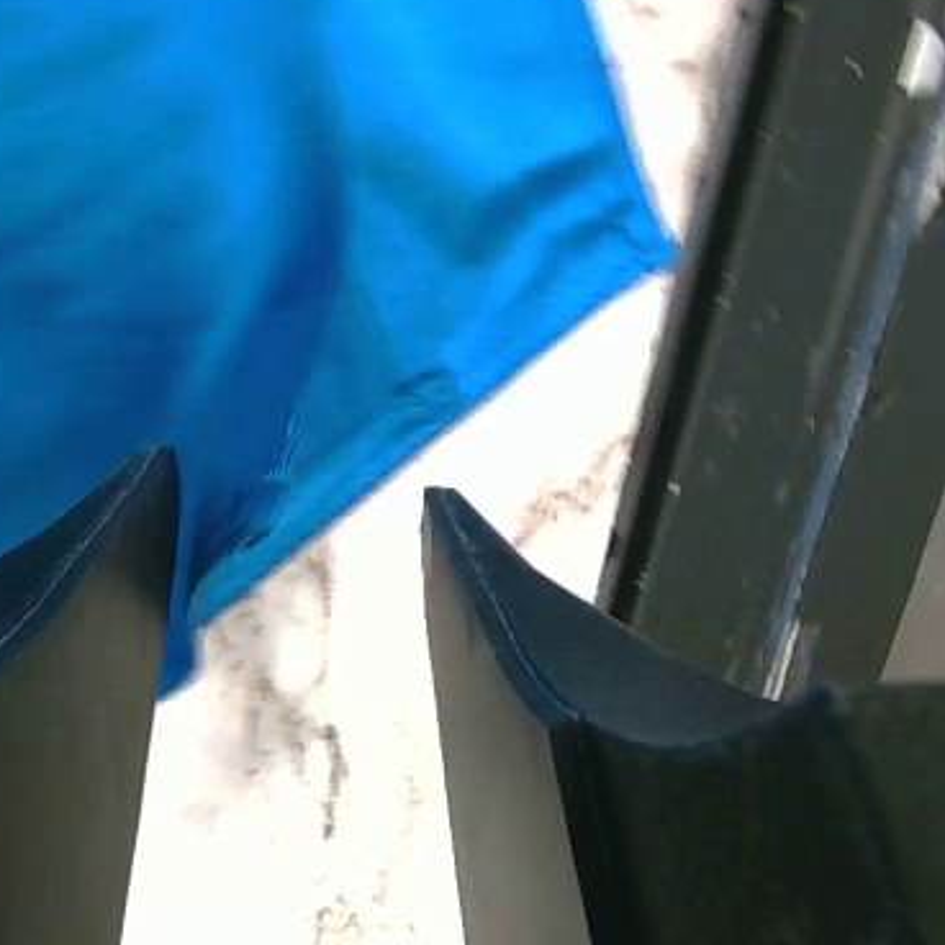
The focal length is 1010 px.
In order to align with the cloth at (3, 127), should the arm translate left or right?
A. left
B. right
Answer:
A. left
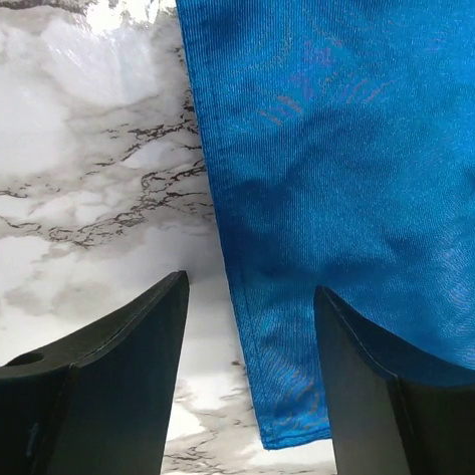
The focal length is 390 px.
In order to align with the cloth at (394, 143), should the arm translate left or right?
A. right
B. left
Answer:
A. right
